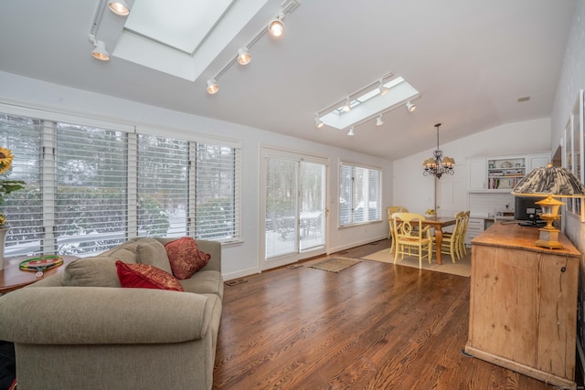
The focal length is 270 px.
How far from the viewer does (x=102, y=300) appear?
1.31 metres

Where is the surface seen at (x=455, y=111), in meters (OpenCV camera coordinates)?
(2.99, -1.52, 4.87)

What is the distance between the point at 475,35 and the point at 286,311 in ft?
11.3

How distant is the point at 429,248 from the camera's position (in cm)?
480

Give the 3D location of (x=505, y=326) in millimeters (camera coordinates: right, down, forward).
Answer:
(1609, 992, 2002)

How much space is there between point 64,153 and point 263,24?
2.28 metres

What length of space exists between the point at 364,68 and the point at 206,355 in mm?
3016

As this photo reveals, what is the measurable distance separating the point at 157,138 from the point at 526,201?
514 centimetres

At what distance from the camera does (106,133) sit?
2.86 meters

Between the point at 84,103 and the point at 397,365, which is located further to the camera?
the point at 84,103

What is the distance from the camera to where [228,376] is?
6.07 ft

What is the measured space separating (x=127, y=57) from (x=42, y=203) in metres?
1.57

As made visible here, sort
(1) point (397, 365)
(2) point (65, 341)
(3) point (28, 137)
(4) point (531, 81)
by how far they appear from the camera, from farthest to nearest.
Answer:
1. (4) point (531, 81)
2. (3) point (28, 137)
3. (1) point (397, 365)
4. (2) point (65, 341)

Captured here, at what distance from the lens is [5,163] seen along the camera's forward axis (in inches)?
73.4

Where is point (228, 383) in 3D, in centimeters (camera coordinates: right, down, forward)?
(-43, 127, 179)

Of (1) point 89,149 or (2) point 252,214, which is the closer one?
(1) point 89,149

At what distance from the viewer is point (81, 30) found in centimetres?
202

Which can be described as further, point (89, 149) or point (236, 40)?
point (89, 149)

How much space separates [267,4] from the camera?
1.95 metres

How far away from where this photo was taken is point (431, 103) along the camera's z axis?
4.27m

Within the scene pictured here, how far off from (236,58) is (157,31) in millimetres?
727

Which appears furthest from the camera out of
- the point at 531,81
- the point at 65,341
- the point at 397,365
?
the point at 531,81

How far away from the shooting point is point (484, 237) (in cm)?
230
